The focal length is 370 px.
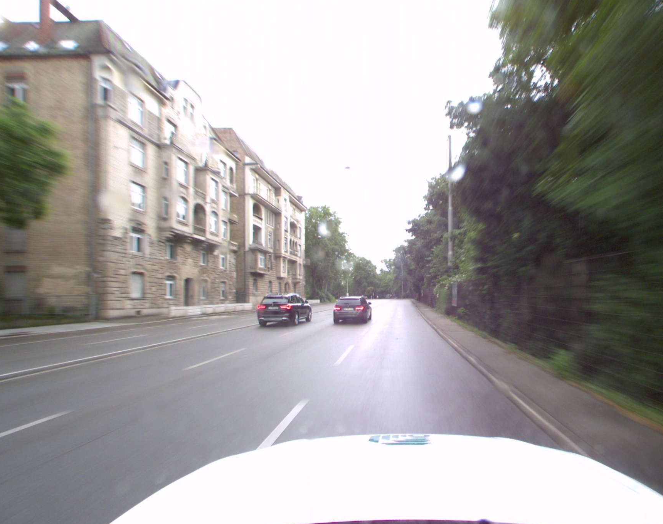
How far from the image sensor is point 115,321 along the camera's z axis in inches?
1087

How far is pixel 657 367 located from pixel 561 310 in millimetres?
1871

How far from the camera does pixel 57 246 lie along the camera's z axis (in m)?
29.2

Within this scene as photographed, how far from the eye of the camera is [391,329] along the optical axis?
1557 centimetres

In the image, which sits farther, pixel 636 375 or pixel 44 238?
pixel 44 238

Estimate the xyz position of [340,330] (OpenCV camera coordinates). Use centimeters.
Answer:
(51, 289, 1589)

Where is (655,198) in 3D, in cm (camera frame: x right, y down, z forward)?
(262, -52, 267)

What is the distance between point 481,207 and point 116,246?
90.9ft

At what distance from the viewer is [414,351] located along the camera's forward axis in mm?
9543

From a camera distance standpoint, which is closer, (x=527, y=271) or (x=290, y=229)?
(x=527, y=271)

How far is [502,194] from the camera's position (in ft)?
25.7

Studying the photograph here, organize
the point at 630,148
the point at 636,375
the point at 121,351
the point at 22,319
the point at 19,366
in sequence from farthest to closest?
the point at 22,319, the point at 121,351, the point at 19,366, the point at 636,375, the point at 630,148

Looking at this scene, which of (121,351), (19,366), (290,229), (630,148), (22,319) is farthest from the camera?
(290,229)

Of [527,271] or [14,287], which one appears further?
[14,287]

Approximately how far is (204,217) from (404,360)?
112 feet

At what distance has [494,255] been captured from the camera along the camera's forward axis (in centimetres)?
885

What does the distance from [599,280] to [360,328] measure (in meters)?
11.6

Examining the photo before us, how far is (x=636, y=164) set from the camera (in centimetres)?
246

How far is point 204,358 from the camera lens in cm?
976

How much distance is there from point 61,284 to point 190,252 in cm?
1070

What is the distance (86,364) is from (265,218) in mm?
48655

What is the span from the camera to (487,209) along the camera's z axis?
27.2ft

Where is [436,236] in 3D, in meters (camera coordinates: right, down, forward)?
(10.77, -2.47, 36.43)
